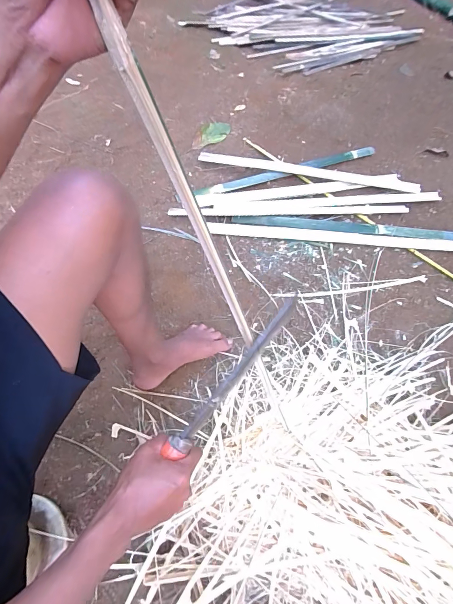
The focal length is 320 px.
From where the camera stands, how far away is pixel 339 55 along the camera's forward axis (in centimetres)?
149.1

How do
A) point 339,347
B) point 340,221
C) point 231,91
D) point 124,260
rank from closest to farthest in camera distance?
point 124,260
point 339,347
point 340,221
point 231,91

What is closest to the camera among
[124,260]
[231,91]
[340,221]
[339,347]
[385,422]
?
[124,260]

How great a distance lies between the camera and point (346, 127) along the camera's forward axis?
1.204 meters

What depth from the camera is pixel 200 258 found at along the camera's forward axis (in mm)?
889

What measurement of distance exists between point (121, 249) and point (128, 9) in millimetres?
246

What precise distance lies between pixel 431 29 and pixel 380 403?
205.0cm

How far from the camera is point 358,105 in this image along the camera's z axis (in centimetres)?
125.2

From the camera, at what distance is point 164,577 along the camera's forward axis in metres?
0.528

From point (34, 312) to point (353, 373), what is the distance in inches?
24.50

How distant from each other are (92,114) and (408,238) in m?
1.307

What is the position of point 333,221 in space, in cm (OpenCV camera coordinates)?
(32.6, -24.6, 95.8)

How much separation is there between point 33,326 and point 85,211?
0.138 m

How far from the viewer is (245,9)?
5.930 feet

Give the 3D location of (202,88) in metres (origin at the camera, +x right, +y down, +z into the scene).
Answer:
(-0.110, -0.992, 1.428)

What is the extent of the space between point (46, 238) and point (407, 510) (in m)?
0.680

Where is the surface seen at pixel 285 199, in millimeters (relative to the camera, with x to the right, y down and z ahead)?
(189, -332, 1009)

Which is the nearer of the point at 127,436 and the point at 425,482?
the point at 425,482

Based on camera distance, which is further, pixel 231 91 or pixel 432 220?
pixel 231 91

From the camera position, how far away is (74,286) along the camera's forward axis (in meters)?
0.361

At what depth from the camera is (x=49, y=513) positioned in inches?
22.73

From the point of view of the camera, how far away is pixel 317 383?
2.286ft
